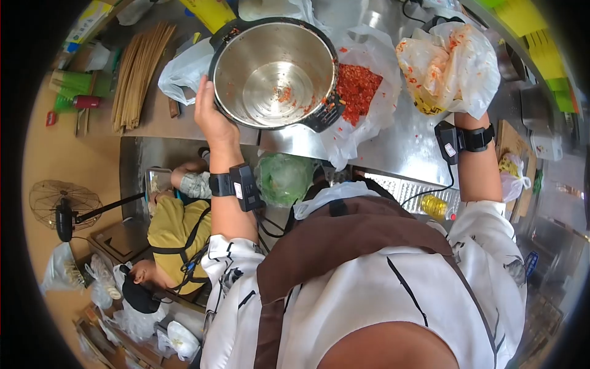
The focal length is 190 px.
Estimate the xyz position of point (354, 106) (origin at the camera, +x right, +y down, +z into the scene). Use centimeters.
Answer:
(9.4, -18.3, 40.1)

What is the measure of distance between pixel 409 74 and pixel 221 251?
0.406m

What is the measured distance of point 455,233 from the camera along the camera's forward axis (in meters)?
0.257

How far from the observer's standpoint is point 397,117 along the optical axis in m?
0.457

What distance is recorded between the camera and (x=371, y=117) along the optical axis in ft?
1.184

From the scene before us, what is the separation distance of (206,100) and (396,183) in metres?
1.401

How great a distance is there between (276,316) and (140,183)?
192.6cm

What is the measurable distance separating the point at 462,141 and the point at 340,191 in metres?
0.286

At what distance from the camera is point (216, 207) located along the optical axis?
0.941 feet

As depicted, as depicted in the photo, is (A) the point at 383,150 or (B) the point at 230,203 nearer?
(B) the point at 230,203

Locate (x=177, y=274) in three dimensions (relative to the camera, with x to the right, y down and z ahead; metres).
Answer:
(-0.518, 0.336, 0.524)

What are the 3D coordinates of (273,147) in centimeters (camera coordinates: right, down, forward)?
(-12.2, -11.7, 55.5)

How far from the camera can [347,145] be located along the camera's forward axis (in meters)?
0.359

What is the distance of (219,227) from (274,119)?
293 millimetres

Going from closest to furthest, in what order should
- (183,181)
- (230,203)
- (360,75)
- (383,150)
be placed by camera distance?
(230,203)
(360,75)
(383,150)
(183,181)

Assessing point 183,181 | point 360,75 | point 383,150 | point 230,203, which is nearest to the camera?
point 230,203

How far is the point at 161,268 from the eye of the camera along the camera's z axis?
0.512 m

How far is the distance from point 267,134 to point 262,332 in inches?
19.14

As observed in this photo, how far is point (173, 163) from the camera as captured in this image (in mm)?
1187

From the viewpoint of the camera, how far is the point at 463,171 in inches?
10.09

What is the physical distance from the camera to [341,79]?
0.394 m

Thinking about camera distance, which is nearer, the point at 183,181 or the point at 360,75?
the point at 360,75
